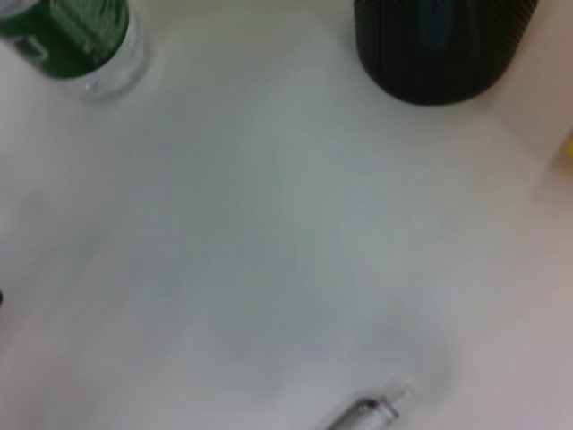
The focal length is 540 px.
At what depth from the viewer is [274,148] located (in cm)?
27.7

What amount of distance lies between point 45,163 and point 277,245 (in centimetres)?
13.6

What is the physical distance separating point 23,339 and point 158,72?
15.5cm

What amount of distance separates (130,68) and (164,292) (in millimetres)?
122

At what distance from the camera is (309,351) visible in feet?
0.82

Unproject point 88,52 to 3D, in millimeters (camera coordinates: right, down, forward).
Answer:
(-97, -78, 260)

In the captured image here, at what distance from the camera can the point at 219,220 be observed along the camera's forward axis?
10.70 inches

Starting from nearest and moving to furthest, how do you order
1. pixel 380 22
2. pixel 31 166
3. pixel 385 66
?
pixel 380 22
pixel 385 66
pixel 31 166

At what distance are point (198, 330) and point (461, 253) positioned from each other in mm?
129

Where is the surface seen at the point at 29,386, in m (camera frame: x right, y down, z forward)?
(-0.128, 0.083, 0.267)

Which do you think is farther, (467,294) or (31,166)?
(31,166)

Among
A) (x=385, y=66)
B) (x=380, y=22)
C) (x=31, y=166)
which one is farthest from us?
(x=31, y=166)

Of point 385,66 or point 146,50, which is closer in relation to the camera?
point 385,66

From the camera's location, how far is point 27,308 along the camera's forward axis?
0.28m

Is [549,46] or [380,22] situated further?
[549,46]

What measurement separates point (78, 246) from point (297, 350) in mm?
125

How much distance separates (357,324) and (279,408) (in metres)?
0.05

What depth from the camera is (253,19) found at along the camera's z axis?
0.973 feet

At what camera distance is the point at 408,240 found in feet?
0.84

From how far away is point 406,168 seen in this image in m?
0.26

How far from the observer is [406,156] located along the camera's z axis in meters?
0.27

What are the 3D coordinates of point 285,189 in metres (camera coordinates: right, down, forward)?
(-0.004, -0.013, 0.270)

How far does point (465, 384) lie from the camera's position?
0.779ft
